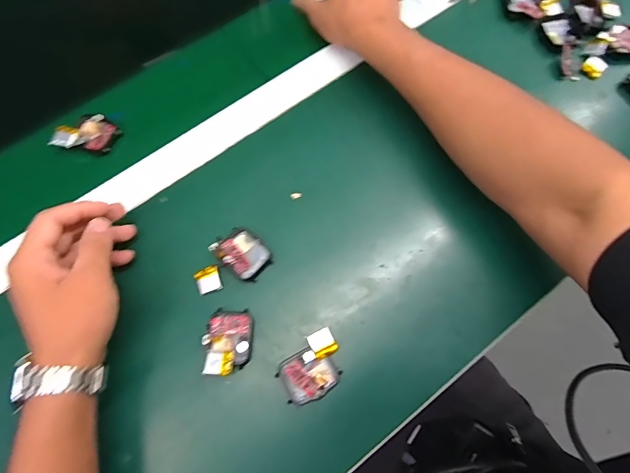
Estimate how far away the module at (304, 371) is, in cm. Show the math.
Edges: (275, 376), (338, 344)
Physical span ≈ 5.8 cm
Span in the image = sqrt((338 - 275)^2 + (376 - 344)^2) = 71 px
Focal length ≈ 390 px
Depth = focal length * physical span / span in the image = 390 * 5.8 / 71 = 31.9 cm
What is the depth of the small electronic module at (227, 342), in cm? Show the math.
Edges: (223, 309), (223, 376)
Physical span ≈ 5.6 cm
Span in the image = 376 - 309 = 67 px
Depth = focal length * physical span / span in the image = 390 * 5.6 / 67 = 32.6 cm
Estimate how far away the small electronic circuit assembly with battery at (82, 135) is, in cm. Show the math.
Edges: (56, 128), (119, 136)
Physical span ≈ 6.5 cm
Span in the image = sqrt((119 - 56)^2 + (136 - 128)^2) = 64 px
Depth = focal length * physical span / span in the image = 390 * 6.5 / 64 = 39.6 cm
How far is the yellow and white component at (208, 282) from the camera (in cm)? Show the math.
Edges: (196, 284), (220, 276)
Physical span ≈ 2.2 cm
Span in the image = sqrt((220 - 196)^2 + (284 - 276)^2) = 25 px
Depth = focal length * physical span / span in the image = 390 * 2.2 / 25 = 34.3 cm
